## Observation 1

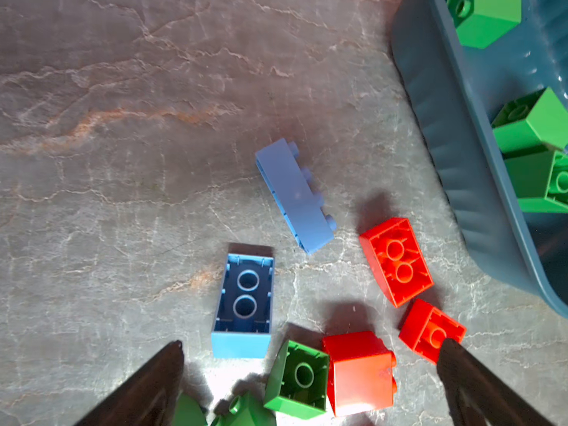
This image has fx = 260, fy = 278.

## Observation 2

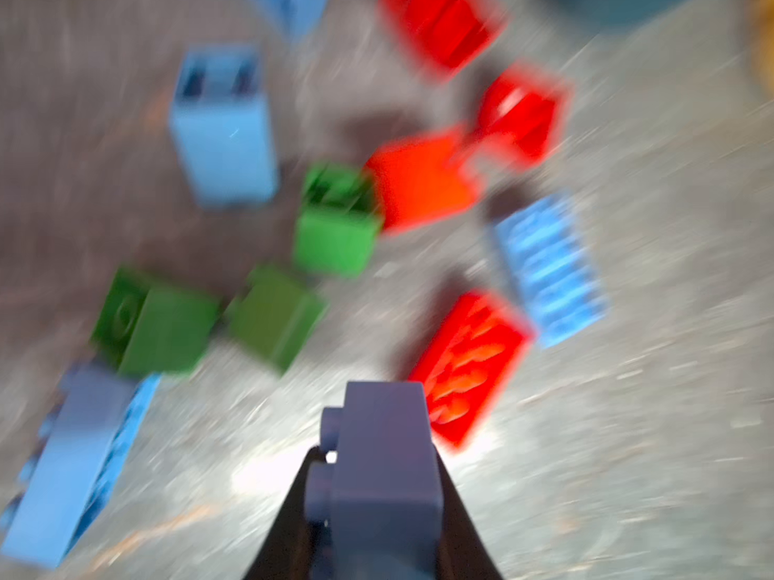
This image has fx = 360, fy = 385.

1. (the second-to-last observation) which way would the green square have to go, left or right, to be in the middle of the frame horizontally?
left
